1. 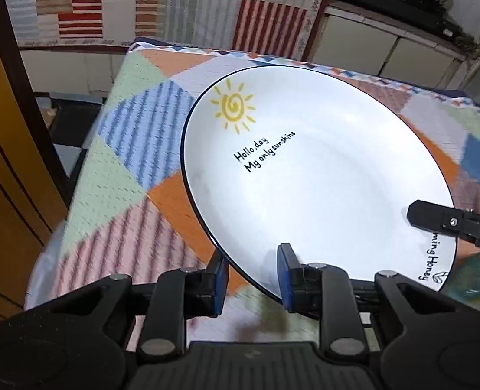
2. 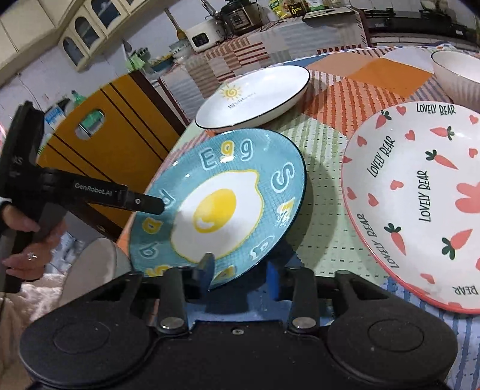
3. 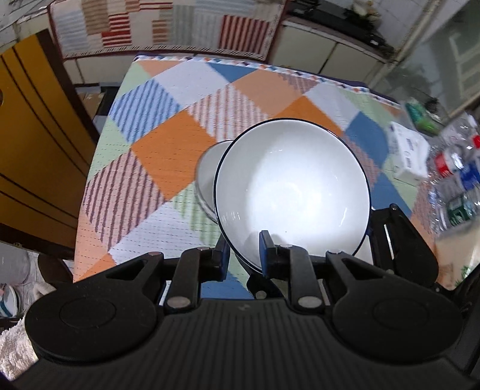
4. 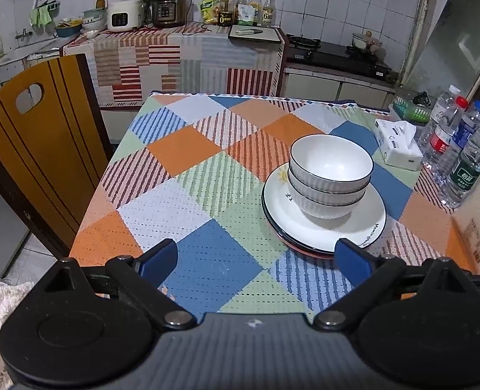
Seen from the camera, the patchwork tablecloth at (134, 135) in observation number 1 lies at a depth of 0.323 metres.
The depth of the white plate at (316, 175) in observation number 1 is 0.209 metres.
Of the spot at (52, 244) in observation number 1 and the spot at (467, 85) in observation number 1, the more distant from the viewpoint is the spot at (467, 85) in observation number 1.
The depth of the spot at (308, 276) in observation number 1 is 0.108 metres.
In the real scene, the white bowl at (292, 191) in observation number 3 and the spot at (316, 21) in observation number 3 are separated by 1.231 metres, point to point.
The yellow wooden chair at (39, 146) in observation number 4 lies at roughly 0.464 metres from the camera.
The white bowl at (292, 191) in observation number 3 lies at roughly 0.174 metres from the camera.
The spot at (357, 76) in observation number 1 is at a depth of 0.466 metres.
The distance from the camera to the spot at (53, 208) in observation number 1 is 0.487 metres.
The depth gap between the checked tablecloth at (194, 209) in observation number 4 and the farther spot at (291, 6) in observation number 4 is 0.913 metres.
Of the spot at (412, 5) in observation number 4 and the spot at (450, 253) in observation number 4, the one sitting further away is the spot at (412, 5) in observation number 4.
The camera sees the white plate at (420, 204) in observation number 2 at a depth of 0.128 metres.
